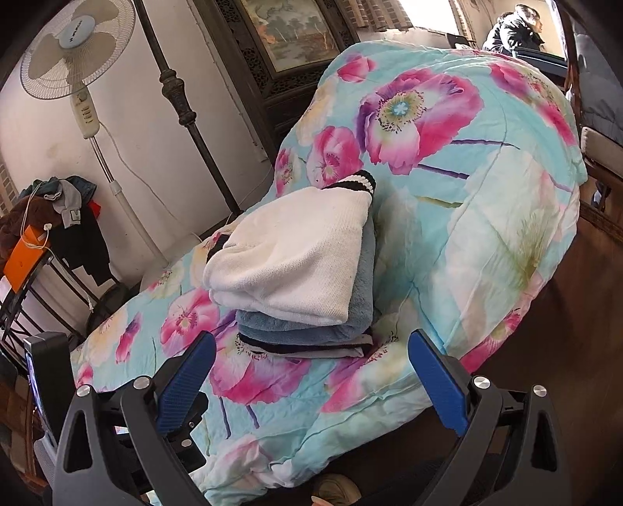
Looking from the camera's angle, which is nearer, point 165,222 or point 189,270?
point 189,270

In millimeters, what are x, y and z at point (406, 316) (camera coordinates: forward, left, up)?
(270, -113, -62)

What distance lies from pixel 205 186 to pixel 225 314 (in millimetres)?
733

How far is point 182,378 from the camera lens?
0.076 m

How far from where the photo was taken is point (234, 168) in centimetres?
102.5

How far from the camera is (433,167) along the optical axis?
0.279 meters

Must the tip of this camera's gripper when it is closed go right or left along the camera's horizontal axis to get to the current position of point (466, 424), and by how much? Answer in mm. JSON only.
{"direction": "right", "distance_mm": 47}

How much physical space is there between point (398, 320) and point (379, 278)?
8.1cm

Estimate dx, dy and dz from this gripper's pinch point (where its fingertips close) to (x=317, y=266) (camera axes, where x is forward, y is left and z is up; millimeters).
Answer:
(87, -2, 35)

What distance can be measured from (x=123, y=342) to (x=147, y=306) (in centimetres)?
14.4

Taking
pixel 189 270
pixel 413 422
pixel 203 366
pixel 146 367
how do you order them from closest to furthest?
pixel 203 366 < pixel 413 422 < pixel 146 367 < pixel 189 270

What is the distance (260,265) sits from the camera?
237mm

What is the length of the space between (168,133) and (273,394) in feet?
3.407

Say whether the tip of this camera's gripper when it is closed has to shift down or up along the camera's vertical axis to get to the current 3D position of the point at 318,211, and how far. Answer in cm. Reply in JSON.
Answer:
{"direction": "up", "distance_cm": 9.8}

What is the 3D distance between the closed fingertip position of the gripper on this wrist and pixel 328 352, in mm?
208

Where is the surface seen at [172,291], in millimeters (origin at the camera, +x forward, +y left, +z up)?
(593, 400, -77)

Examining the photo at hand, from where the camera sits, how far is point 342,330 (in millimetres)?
270

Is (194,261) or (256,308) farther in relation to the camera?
(194,261)

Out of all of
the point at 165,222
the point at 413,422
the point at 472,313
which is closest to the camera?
the point at 472,313

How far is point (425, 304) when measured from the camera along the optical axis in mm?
235

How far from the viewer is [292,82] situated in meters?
0.728

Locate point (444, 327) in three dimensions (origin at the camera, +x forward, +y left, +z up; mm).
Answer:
(201, -126, -61)

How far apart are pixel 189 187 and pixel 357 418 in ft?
3.516

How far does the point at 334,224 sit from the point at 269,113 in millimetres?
754

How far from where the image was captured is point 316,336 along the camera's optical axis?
28.2 cm

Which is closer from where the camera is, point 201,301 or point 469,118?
point 469,118

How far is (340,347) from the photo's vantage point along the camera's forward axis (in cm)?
30.5
